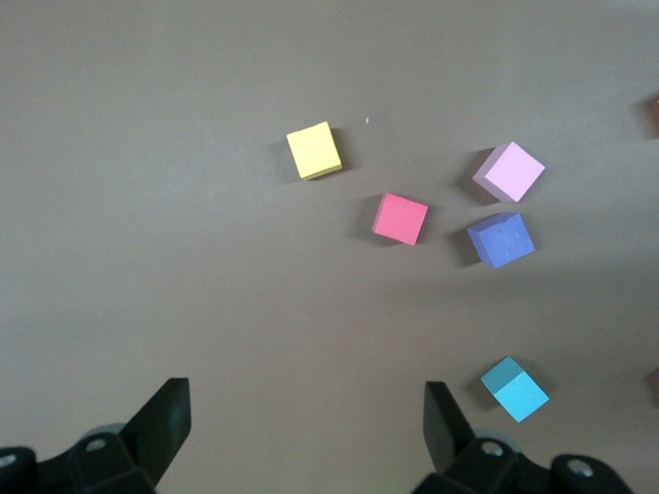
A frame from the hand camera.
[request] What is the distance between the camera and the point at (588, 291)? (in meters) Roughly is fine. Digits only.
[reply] 0.63
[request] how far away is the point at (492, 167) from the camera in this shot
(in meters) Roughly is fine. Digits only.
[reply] 0.55
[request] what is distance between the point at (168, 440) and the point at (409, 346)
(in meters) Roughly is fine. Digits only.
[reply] 0.56
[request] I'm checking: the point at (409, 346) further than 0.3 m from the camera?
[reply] Yes
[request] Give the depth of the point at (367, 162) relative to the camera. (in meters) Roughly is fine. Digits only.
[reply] 0.62
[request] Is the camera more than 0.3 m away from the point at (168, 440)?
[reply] No
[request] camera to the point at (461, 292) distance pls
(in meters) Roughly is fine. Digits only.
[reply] 0.64
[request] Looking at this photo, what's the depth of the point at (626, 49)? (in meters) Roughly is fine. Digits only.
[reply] 0.58
